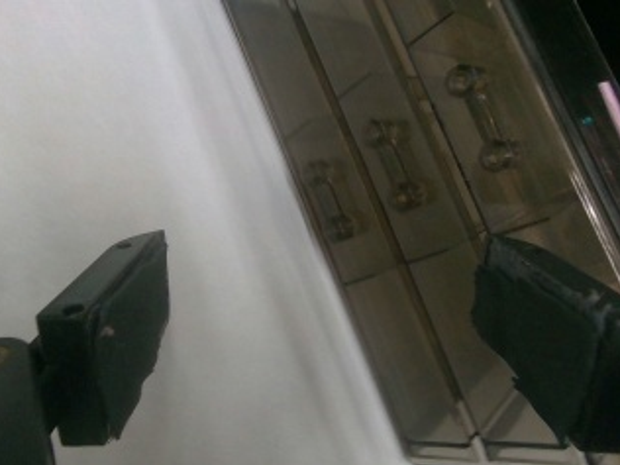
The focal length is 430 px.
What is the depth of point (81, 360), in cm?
6.3
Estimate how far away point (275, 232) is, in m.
0.177
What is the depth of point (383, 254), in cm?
17.1
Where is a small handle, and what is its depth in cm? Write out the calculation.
Position in the image: (340, 224)
Edges: (319, 159), (345, 237)
Size in pixels = √((345 - 319)² + (237 - 159)²) = 82 px
True size ≈ 3.5 cm
Depth = focal length × true size / size in pixels = 430 × 3.5 / 82 = 18.4 cm
